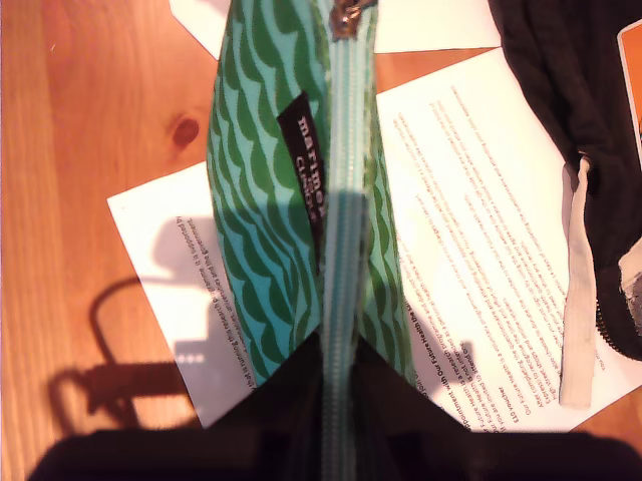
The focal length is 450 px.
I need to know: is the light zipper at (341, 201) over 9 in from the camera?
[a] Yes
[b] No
[b]
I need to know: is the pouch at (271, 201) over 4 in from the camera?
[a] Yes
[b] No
[a]
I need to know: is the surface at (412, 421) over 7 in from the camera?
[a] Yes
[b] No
[b]
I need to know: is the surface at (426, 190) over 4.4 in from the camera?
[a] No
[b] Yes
[b]
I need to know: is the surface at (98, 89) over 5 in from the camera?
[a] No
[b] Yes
[b]
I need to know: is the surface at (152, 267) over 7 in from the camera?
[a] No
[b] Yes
[b]
